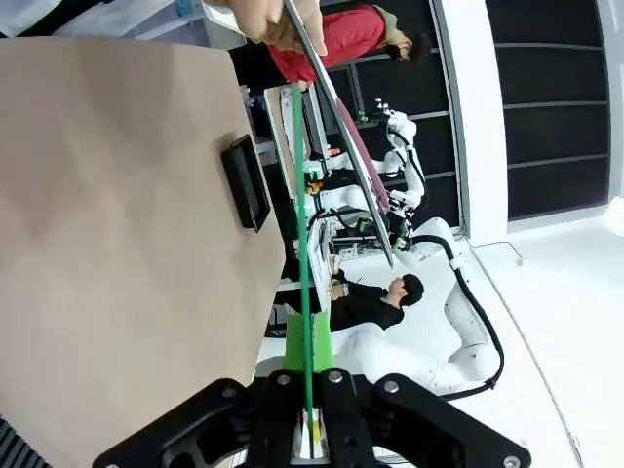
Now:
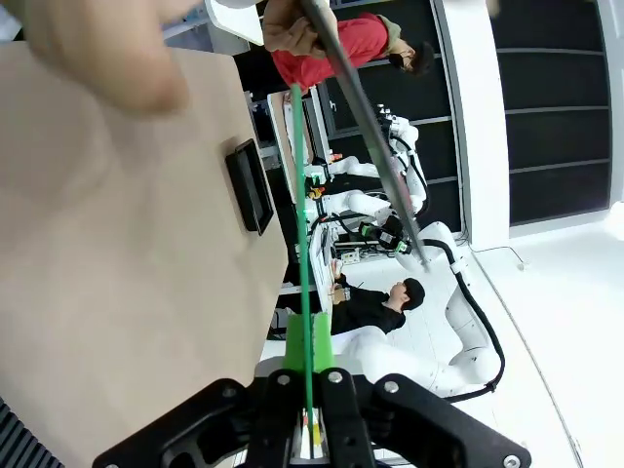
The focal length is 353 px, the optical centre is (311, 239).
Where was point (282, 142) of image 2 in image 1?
[279, 138]
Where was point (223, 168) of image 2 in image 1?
[219, 164]
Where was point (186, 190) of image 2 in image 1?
[181, 187]
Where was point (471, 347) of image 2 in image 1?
[470, 344]
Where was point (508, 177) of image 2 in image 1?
[506, 172]
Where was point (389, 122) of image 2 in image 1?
[387, 117]
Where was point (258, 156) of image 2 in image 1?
[255, 151]
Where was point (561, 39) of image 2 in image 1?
[559, 34]
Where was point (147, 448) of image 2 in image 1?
on the gripper
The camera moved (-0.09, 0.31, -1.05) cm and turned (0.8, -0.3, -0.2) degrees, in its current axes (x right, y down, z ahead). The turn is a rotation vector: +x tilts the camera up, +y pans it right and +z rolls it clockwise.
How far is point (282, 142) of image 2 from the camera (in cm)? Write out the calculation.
In image 1: (279, 138)
Lens distortion: small
Without the rotation = (279, 138) rotated by (-0.8, 0.3, 0.2) degrees = (281, 143)
Disparity in x = 281 - 282 = -1 px, too small to triangulate
Depth by eye: about 178.9 cm
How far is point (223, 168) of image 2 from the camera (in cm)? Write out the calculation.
In image 1: (219, 164)
Lens distortion: small
Without the rotation = (219, 164) rotated by (-0.8, 0.3, 0.2) degrees = (221, 169)
Disparity in x = 221 - 223 = -2 px, too small to triangulate
Depth by eye: about 64.9 cm
